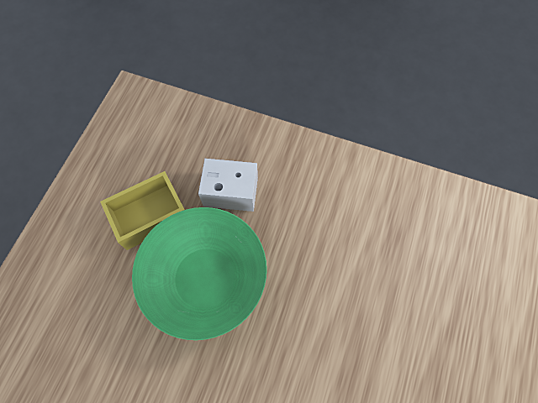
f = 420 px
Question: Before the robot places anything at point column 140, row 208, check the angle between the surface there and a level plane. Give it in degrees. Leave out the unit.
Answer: 0

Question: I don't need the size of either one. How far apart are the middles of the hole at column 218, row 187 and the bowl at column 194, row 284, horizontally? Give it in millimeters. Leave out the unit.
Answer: 129

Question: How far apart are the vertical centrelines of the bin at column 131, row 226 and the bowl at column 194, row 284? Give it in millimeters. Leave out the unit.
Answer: 140

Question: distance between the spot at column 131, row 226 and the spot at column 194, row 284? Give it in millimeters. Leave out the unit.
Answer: 139

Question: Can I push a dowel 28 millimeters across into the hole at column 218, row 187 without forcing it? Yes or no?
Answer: No.

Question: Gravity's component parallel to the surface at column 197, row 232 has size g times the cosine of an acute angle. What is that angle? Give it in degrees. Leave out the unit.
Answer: 46

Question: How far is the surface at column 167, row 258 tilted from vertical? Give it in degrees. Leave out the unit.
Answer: 48

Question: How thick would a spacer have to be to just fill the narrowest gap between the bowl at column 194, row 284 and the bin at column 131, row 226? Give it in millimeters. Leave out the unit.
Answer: 9

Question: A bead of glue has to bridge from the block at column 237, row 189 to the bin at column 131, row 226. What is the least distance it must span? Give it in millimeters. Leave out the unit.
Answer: 29

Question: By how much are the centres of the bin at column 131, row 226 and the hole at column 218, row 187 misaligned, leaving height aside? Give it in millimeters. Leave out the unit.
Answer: 119

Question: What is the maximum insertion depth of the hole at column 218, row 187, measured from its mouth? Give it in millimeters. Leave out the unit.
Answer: 23

